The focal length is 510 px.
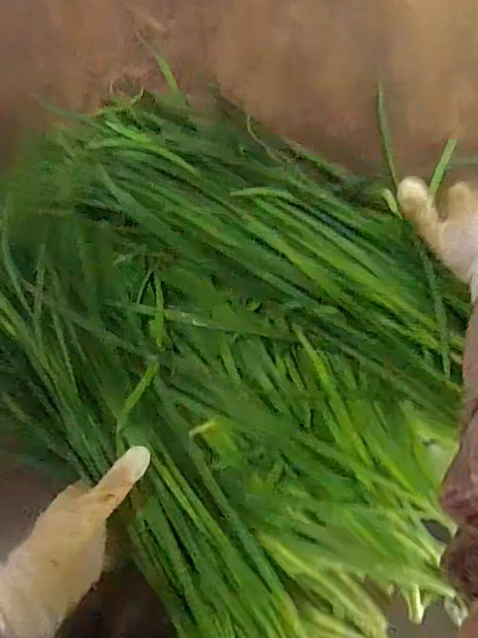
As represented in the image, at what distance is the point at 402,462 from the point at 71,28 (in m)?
0.670

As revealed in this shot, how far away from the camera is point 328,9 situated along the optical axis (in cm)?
69.8

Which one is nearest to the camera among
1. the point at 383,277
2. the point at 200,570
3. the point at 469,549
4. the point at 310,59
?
the point at 469,549

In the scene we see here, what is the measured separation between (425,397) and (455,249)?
0.120 metres

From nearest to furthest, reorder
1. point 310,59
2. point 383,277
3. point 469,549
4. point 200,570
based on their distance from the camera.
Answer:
point 469,549 → point 200,570 → point 383,277 → point 310,59

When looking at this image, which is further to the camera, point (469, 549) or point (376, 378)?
point (376, 378)

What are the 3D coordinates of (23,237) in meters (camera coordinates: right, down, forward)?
(-0.211, -0.080, 0.471)

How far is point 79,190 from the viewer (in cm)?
49.9

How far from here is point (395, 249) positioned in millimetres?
462

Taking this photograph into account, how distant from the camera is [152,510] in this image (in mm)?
407

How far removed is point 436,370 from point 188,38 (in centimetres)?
55.2

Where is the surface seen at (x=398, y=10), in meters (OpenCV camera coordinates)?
(0.219, -0.428, 0.699)

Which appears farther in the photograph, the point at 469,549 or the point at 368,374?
the point at 368,374

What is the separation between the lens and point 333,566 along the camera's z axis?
441mm

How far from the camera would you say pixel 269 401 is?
454 millimetres

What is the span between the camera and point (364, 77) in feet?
2.186

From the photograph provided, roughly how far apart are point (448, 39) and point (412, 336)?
19.51 inches

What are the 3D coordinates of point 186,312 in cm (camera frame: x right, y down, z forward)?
(-4.9, -0.8, 46.7)

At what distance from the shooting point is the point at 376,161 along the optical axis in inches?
25.01

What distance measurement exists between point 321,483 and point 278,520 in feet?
0.153

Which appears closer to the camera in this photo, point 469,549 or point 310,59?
point 469,549

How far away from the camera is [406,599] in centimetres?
43.1

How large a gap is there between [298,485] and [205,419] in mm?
91
